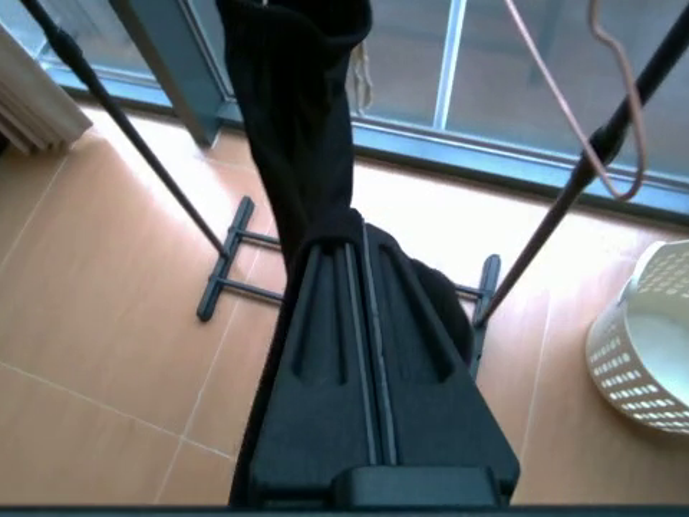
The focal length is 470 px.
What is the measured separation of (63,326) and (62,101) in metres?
0.735

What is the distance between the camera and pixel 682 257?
101.9 cm

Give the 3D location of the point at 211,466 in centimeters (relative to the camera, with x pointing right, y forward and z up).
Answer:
(-34.8, 118.9, -54.1)

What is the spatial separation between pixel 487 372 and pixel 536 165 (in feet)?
2.022

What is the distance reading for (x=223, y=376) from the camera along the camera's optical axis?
1.272 meters

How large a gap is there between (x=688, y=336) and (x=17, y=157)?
217.9 cm

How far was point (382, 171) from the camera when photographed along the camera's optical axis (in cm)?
147.7

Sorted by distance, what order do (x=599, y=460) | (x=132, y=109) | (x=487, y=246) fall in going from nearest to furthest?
(x=599, y=460) → (x=487, y=246) → (x=132, y=109)

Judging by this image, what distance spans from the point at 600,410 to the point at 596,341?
0.187 meters

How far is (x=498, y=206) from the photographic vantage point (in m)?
1.396

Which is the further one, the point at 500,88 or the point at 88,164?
the point at 88,164

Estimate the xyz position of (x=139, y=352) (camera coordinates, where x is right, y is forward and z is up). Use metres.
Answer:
(-0.598, 1.319, -0.274)

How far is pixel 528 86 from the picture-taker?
1.171 metres

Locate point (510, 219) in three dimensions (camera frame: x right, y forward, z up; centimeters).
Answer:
(47.9, 137.9, 11.5)

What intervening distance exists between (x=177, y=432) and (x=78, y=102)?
1294mm

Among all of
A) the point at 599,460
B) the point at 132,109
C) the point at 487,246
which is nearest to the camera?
the point at 599,460

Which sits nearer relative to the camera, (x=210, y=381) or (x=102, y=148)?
(x=210, y=381)

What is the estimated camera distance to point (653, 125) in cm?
116.5

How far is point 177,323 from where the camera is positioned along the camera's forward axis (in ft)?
4.401

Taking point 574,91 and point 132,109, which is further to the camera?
point 132,109

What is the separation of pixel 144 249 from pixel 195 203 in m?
0.220

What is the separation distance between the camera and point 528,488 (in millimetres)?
1105

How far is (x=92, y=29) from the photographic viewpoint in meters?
1.449
